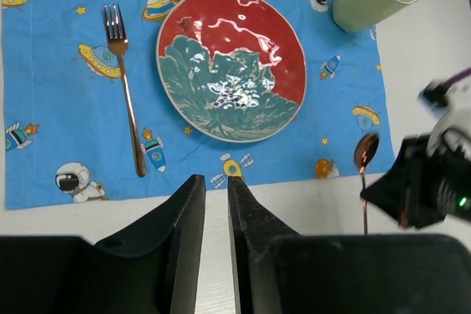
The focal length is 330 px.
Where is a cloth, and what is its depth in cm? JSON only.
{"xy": [69, 154], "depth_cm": 37.0}
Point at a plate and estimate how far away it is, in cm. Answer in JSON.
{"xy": [230, 54], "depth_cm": 45.1}
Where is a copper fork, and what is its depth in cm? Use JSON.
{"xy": [116, 32], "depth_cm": 40.2}
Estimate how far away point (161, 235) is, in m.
0.080
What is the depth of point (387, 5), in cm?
45.1
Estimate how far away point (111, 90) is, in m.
0.395
